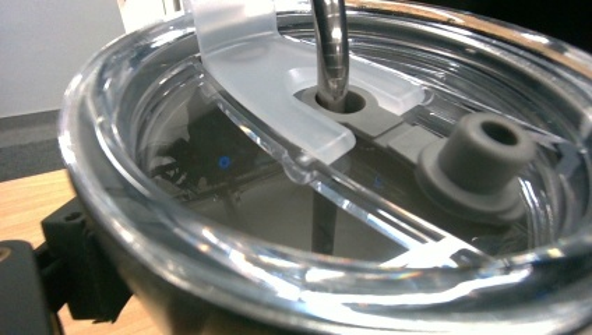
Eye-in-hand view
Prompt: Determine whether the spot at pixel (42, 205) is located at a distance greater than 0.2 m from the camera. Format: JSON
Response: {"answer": true}

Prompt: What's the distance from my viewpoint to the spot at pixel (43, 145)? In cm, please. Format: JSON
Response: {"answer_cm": 136.8}

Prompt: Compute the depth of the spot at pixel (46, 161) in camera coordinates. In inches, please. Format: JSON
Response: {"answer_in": 51.1}

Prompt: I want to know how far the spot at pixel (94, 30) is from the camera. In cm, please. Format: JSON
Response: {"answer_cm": 138.4}

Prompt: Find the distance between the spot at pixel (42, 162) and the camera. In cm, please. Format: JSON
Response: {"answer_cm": 128.6}

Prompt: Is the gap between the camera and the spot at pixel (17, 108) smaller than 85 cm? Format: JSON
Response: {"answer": false}

